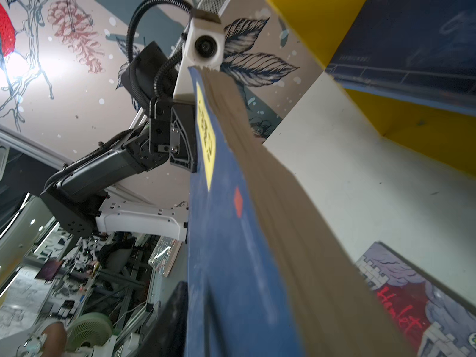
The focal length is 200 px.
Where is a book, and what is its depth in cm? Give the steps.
Pixel: (443, 331)
Opposite edges: (407, 339), (443, 291)
Size in the image = sqrt((443 - 407)^2 + (339 - 291)^2) = 60 px
Actual size: about 6.0 cm
Distance = focal length * actual size / size in the image = 200 * 6.0 / 60 = 20.0 cm
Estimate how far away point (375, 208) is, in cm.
30.1
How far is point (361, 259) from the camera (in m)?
0.279
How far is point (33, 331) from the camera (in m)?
0.768
